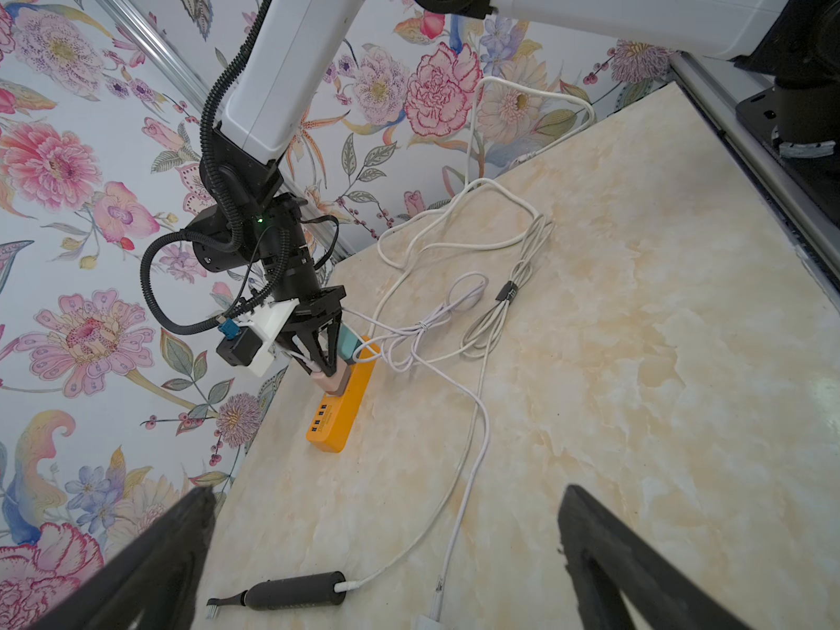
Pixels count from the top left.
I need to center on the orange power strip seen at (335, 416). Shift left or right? Left.
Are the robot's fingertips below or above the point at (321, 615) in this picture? Above.
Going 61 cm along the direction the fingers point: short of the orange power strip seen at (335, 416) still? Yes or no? No.
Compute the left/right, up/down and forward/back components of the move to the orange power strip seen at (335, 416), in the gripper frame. 7.0 cm left, 24.5 cm down, 29.5 cm forward.
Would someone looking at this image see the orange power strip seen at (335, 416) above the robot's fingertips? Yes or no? Yes.
